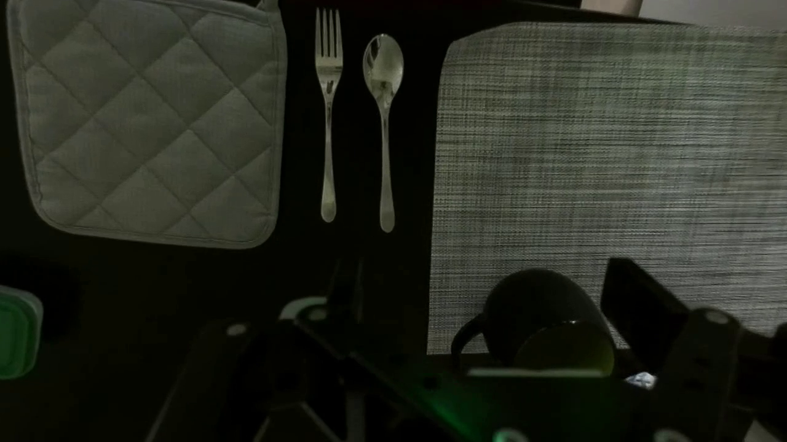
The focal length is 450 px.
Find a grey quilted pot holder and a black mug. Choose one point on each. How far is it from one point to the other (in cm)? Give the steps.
Grey quilted pot holder: at (154, 123), depth: about 37.8 cm
Black mug: at (529, 313), depth: about 37.4 cm
Gap in the image plane: about 35.0 cm
Depth gap = 37.8 - 37.4 = 0.4 cm
Total distance = sqrt(gap in the image plane^2 + depth gap^2) = sqrt(35.0^2 + 0.4^2) = 35.0 cm
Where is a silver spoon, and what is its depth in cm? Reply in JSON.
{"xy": [385, 135], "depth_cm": 39.5}
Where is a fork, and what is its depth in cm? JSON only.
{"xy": [329, 135], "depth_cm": 39.3}
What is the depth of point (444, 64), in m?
0.381
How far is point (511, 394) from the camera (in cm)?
9.0
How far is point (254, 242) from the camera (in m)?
0.416
